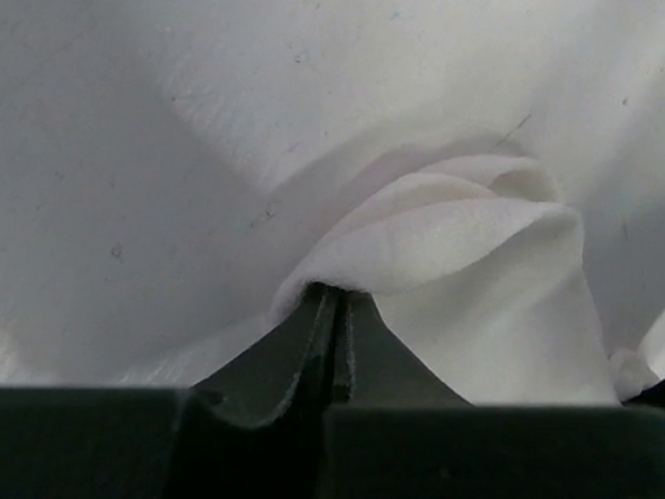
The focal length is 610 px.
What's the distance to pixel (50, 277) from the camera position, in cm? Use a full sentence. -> Looking through the camera, pixel (50, 277) is about 12.2cm away.
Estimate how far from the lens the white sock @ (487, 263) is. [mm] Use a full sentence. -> Relative to the camera, the white sock @ (487, 263) sits at a depth of 182mm.
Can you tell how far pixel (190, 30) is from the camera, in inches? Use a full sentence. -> Measured from the camera, pixel (190, 30) is 4.5in away.
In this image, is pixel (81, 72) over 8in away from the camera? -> Nope.
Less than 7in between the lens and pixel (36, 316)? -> Yep.
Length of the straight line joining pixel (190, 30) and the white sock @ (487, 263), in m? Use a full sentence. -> Measured in 3D, the distance from pixel (190, 30) to the white sock @ (487, 263) is 0.110m.
